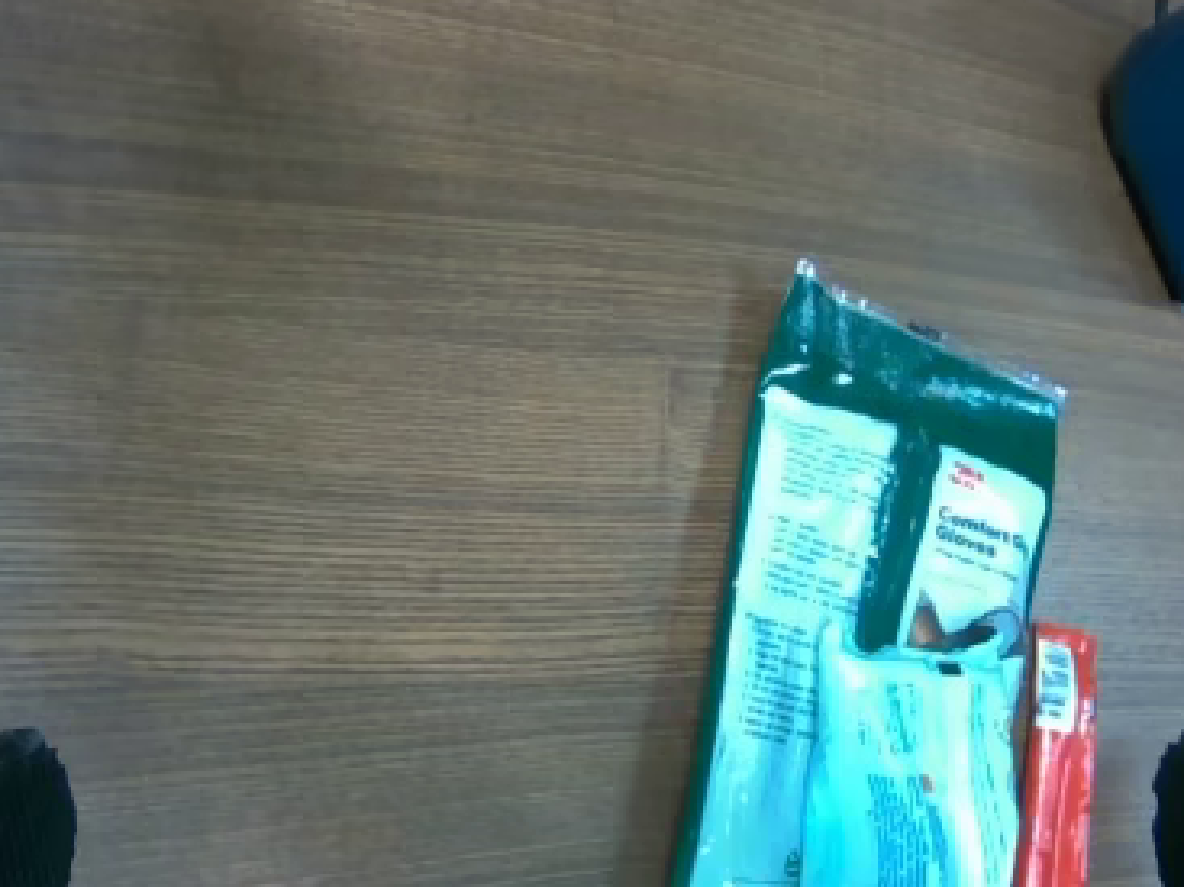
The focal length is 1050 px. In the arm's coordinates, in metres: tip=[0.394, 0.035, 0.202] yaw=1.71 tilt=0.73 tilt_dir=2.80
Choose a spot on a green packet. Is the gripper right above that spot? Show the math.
Green packet: pixel (904, 433)
Where the gripper would land: (314, 666)
Gap right in the picture ≈ 0.196 m
Gap up in the picture ≈ 0.079 m
Picture right, in the arm's axes = (cos(yaw), sin(yaw)) = (cos(1.71), sin(1.71)) = (-0.139, 0.990)
Picture up, in the arm's axes = (-sin(yaw), cos(yaw)) = (-0.990, -0.139)
Move = gap right · picture right + gap up · picture up = 0.196 · (-0.139, 0.990) + 0.079 · (-0.990, -0.139) = (-0.105, 0.183) m
Target = tip + move = (0.394, 0.035) + (-0.105, 0.183) = (0.289, 0.218) m
Distance to move = √((-0.105)² + 0.183²) = 0.211 m
Lined up (within 0.02 m)? 0.211 ≥ 0.02, so no
